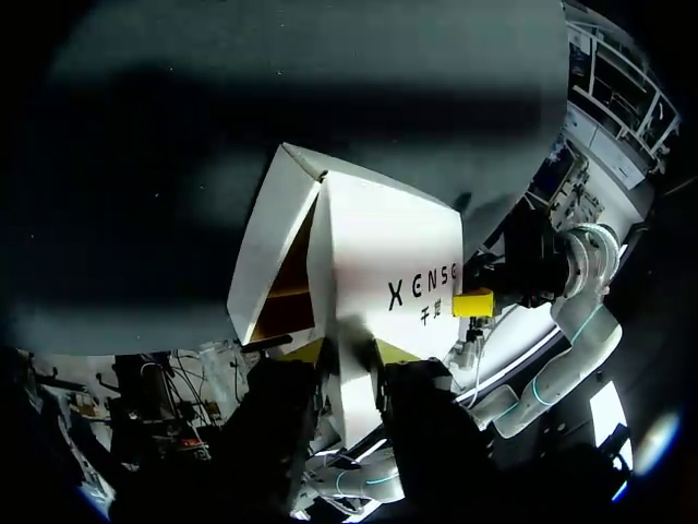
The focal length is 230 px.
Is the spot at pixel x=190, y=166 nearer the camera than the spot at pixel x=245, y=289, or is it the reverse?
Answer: spot at pixel x=190, y=166
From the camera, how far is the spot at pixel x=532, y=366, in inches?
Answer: 124.6
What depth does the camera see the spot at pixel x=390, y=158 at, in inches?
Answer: 6.5
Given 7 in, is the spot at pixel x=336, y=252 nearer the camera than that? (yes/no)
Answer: yes
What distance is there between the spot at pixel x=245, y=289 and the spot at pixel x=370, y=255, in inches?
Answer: 3.6
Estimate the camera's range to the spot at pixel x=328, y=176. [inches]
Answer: 3.4
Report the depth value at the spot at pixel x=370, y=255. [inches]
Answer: 4.2
